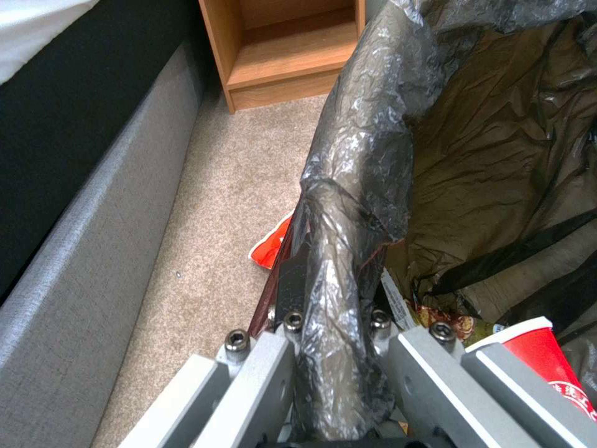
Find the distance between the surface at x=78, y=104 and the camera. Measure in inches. I'd say 18.2 in.
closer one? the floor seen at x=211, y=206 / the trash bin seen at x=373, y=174 The trash bin is nearer the lens.
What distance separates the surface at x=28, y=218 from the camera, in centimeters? 41.0 cm, roughly.
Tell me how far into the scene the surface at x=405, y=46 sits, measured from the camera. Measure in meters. I'd estimate 0.141 m.
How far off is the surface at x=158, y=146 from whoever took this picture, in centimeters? 64.5 cm or so.
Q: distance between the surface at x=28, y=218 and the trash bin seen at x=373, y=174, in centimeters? Straight line: 49.1 cm.
